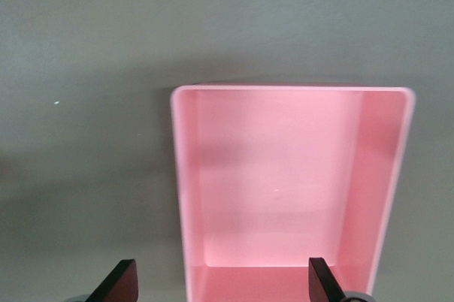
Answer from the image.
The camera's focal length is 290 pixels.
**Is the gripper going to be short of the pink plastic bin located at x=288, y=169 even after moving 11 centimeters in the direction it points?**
Yes.

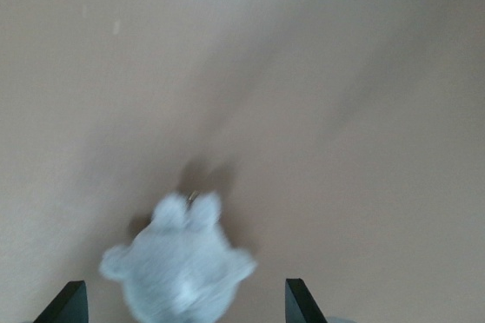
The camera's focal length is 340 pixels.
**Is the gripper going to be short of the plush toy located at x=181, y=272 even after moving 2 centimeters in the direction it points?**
Yes.

